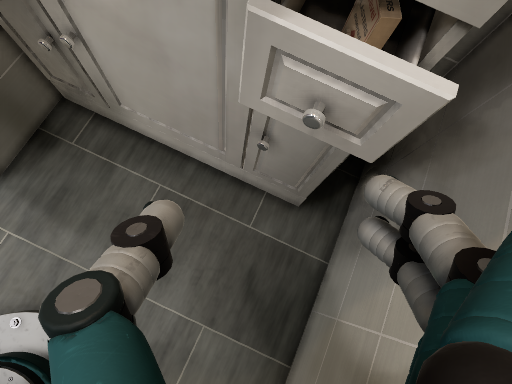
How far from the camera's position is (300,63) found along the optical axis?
0.998ft

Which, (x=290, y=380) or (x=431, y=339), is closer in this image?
(x=431, y=339)

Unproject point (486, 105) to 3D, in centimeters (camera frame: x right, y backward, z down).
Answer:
(37.8, -49.6, -14.2)

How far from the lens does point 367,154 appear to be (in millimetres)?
388

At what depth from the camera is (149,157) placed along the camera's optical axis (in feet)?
3.130

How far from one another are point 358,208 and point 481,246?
829 millimetres

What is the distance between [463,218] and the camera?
0.426 meters

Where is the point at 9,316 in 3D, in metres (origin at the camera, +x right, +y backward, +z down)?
(-0.615, -0.754, 0.311)

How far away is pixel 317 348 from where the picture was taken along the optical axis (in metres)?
0.716

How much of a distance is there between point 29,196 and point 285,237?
30.06 inches

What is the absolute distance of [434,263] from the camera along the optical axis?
94 mm

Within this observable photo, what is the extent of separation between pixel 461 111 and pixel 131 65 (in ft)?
2.106

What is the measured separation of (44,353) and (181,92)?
0.712 m

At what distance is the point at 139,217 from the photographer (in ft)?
0.425

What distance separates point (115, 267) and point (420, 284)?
10.9 centimetres

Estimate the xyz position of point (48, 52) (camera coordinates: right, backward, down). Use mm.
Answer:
(-490, -715, -330)

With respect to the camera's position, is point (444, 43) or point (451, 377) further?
point (444, 43)

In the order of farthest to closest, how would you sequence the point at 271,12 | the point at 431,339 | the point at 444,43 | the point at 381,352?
1. the point at 381,352
2. the point at 444,43
3. the point at 271,12
4. the point at 431,339

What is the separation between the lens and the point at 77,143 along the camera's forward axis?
943mm

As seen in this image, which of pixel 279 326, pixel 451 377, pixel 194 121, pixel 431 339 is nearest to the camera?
pixel 451 377

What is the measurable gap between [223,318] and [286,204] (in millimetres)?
382

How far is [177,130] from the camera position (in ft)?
2.692

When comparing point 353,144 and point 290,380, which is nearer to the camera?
point 353,144
